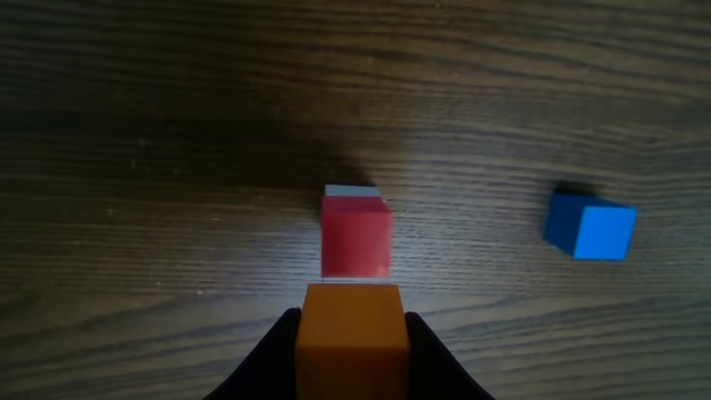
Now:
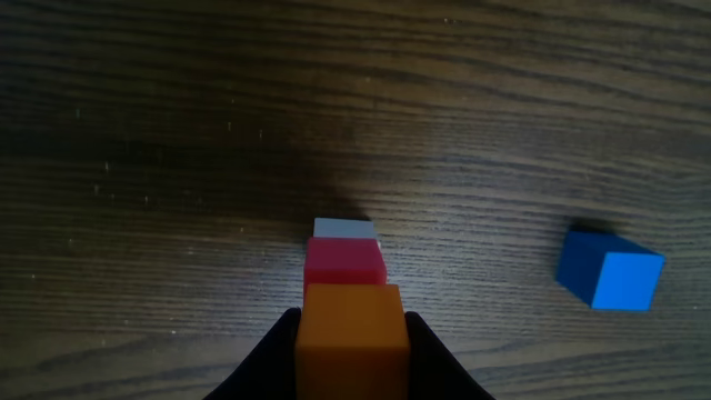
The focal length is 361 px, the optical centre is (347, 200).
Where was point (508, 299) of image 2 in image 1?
[501, 257]
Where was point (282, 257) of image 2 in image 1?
[297, 221]
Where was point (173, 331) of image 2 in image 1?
[200, 292]
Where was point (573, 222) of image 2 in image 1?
[557, 185]
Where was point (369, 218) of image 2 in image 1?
[374, 184]
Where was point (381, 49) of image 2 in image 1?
[381, 32]
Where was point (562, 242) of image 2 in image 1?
[548, 204]
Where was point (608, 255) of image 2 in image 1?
[586, 208]
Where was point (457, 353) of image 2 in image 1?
[456, 309]
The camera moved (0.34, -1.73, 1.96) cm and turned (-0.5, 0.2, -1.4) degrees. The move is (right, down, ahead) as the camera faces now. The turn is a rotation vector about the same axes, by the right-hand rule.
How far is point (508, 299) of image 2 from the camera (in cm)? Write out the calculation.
Same point in image 1: (501, 257)
Lens distortion: small
Corrected for the turn = (501, 257) rotated by (0.5, -0.2, 1.4) degrees = (498, 257)
Disparity in y = 257 - 299 = -42 px
Pixels from centre = 257 - 200 = 57 px
Depth = (focal length · move down - pixels from centre · move ahead) / disparity = (361 · (-1.73) - 57 · 1.96) / (-42) = (-624.53 - 111.72) / (-42) = -736.25 / (-42) = 17.5 cm
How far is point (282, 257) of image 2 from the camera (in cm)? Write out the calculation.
Same point in image 1: (297, 221)
Lens distortion: small
Corrected for the turn = (297, 221) rotated by (0.5, -0.2, 1.4) degrees = (295, 217)
Disparity in y = 217 - 257 = -40 px
Pixels from centre = 217 - 200 = 17 px
Depth = (focal length · move down - pixels from centre · move ahead) / disparity = (361 · (-1.73) - 17 · 1.96) / (-40) = (-624.53 - 33.32) / (-40) = -657.85 / (-40) = 16.4 cm
